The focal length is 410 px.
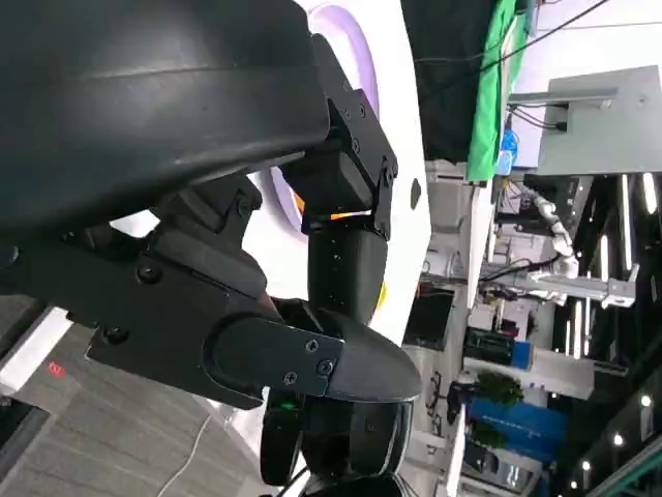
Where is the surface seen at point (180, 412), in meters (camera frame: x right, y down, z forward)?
(-0.515, 0.539, 1.335)

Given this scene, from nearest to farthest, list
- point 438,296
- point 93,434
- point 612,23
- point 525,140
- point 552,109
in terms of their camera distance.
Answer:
1. point 93,434
2. point 552,109
3. point 612,23
4. point 525,140
5. point 438,296

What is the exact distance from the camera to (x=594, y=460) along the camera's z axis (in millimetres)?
4070

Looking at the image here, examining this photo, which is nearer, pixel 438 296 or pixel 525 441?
pixel 438 296

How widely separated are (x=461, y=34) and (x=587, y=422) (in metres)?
4.761

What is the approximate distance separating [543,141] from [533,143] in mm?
829

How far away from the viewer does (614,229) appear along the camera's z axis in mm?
4510

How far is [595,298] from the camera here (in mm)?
2177

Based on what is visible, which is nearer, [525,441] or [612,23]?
[612,23]

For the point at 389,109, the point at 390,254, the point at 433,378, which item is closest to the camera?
the point at 389,109

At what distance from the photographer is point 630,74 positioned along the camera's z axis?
4.707 ft

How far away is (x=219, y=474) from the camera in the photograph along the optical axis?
5.083 ft

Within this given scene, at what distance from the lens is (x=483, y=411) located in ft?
15.364

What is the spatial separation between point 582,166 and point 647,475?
3726 mm

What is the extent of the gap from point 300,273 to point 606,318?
5.125 meters

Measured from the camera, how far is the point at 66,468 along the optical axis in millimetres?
994

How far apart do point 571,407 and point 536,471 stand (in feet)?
2.597

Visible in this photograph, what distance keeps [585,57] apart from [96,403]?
95.20 inches

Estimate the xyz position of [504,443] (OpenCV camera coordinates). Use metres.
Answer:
(1.876, 2.177, 4.520)

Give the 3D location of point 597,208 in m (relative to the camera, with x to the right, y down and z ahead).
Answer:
(3.128, -0.497, 4.843)

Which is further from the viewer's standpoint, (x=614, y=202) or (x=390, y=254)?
(x=614, y=202)

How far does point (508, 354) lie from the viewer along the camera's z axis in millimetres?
4761

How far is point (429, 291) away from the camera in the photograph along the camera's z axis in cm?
271.2
